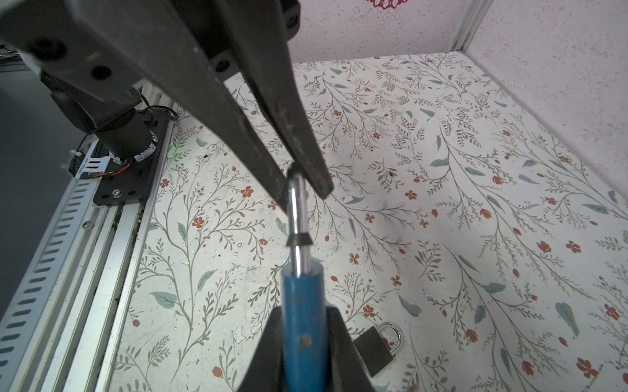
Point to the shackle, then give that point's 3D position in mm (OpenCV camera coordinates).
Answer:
[398, 333], at (90, 138, 256)

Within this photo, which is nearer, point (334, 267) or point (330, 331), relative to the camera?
point (330, 331)

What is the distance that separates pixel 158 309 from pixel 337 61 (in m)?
0.580

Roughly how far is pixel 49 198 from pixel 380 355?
0.482 meters

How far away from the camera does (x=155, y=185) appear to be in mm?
346

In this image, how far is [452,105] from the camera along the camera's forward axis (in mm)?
485

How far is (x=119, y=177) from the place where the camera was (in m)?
0.337

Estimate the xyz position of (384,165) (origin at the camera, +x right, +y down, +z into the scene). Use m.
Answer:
(0.116, -0.048, 0.387)

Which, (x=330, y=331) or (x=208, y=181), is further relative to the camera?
(x=208, y=181)

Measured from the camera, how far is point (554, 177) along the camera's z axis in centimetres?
39.0

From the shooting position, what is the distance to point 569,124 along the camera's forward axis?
460 millimetres

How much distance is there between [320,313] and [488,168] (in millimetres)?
442

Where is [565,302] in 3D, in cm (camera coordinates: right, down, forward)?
(29.3, 11.7, 28.4)

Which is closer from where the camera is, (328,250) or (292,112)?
(292,112)

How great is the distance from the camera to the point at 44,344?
23.3 centimetres

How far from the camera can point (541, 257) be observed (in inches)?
12.30

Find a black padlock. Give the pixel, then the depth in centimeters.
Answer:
[375,345], 24.2 centimeters

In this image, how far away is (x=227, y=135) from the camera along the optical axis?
0.225 ft

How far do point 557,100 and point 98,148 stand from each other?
87.2 centimetres
